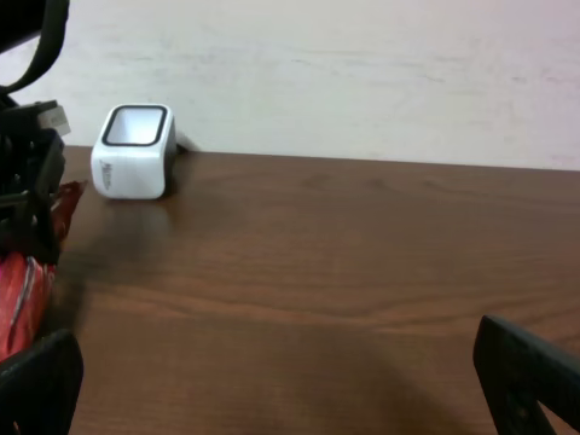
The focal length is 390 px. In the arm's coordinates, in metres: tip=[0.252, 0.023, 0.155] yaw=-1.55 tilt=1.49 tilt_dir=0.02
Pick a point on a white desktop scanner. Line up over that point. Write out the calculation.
White desktop scanner: at (133, 151)
Spot straight below the gripper: below the picture
Error right in the picture ≈ -0.161 m
Error up in the picture ≈ 0.373 m
Picture right, in the arm's axes = (cos(yaw), sin(yaw)) = (cos(-1.55), sin(-1.55)) = (0.021, -1.000)
Picture up, in the arm's axes = (-sin(yaw), cos(yaw)) = (1.000, 0.021)
Move = error right × picture right + error up × picture up = -0.161 × (0.021, -1.000) + 0.373 × (1.000, 0.021) = (0.370, 0.169) m
Goal = tip + move = (0.252, 0.023) + (0.370, 0.169) = (0.622, 0.192) m
Distance to move = √(0.370² + 0.169²) = 0.407 m
Lined up to begin with (within 0.02 m)? 0.407 ≥ 0.02, so no
